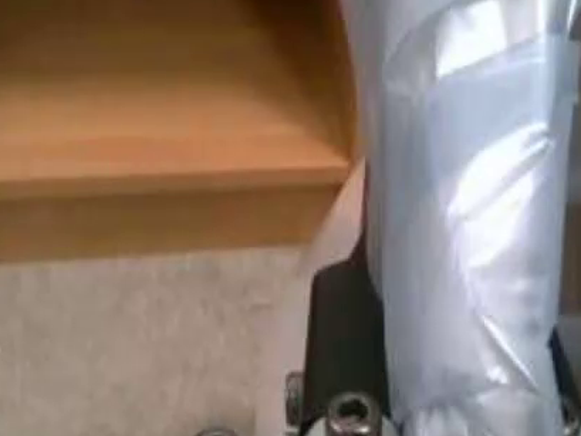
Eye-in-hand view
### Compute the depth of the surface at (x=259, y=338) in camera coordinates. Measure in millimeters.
I'd say 487 millimeters.

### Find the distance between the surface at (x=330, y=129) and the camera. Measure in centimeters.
Depth: 50.9 centimeters.

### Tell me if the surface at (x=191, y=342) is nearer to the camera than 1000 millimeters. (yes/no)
Yes

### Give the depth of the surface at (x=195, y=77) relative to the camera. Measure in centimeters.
53.4 centimeters or so.

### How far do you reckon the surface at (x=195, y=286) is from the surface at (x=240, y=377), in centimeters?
approx 6.8 centimeters

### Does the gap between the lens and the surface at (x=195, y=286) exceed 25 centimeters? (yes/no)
Yes

